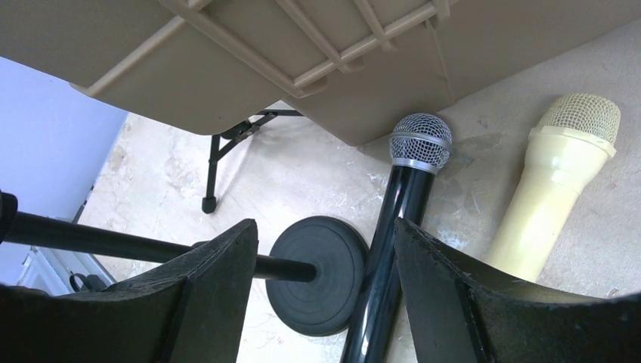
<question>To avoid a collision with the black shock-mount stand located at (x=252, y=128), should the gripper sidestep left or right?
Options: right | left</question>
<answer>right</answer>
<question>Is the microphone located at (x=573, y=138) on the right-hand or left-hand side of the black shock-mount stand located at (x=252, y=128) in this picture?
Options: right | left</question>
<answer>right</answer>
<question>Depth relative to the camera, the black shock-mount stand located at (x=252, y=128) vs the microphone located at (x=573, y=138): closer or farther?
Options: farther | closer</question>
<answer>farther</answer>
